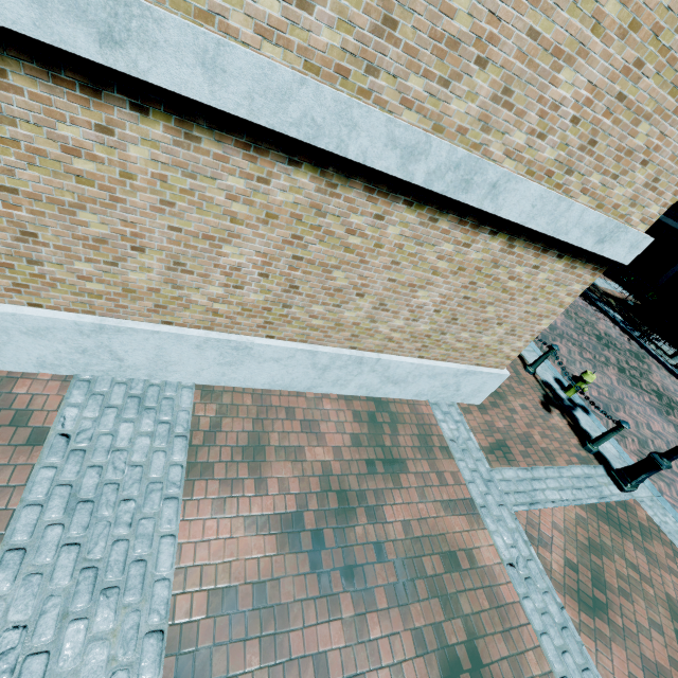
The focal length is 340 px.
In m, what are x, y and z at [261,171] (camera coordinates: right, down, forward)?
(-0.66, -1.42, 2.86)

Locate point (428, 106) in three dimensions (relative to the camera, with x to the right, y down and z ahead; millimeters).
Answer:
(732, -1901, 2771)

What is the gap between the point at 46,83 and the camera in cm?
222

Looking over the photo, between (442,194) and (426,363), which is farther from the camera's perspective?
(426,363)

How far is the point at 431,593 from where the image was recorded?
143 inches

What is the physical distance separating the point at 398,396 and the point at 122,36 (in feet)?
16.6

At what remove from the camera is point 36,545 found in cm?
275

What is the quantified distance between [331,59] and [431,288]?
8.34ft

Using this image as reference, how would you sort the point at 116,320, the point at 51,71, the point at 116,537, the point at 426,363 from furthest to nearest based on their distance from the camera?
1. the point at 426,363
2. the point at 116,320
3. the point at 116,537
4. the point at 51,71

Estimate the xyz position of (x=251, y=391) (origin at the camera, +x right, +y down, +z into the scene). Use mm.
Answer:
(-1195, 717, 4637)

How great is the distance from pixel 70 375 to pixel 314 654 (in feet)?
12.4

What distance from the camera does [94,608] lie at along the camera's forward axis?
2615 mm

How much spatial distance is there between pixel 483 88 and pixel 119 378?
472cm

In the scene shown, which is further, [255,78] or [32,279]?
[32,279]

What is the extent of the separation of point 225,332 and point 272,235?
1.37m

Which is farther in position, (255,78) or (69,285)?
(69,285)

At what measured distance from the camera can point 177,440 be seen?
3.77 m

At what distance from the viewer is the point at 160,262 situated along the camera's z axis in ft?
10.6

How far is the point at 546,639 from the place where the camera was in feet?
12.2

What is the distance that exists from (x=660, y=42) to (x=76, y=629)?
6.49 m

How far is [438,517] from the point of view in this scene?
4.33 m

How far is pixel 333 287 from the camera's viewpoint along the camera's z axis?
3877mm

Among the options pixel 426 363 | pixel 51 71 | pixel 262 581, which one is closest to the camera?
pixel 51 71
